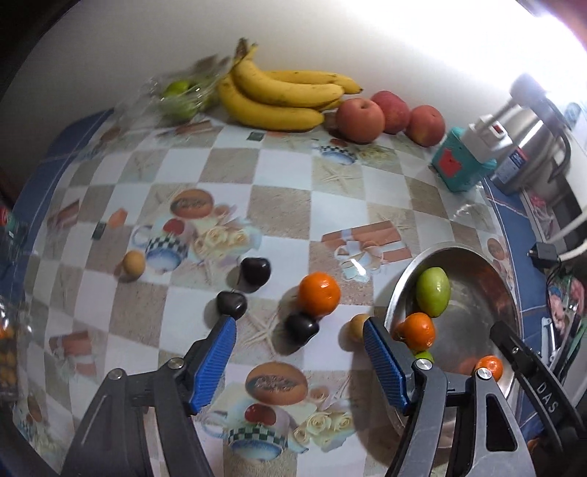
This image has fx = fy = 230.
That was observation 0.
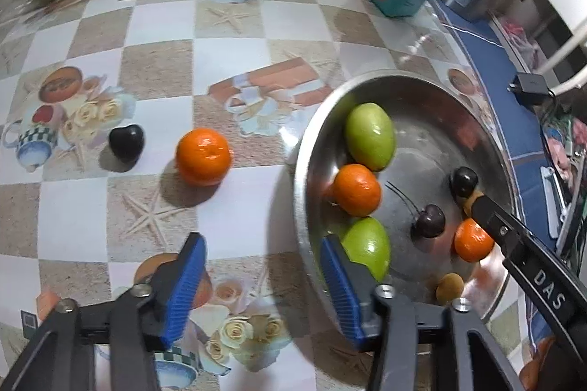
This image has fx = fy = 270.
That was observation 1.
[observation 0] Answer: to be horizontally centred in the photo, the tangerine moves left.
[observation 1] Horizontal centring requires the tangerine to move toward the right.
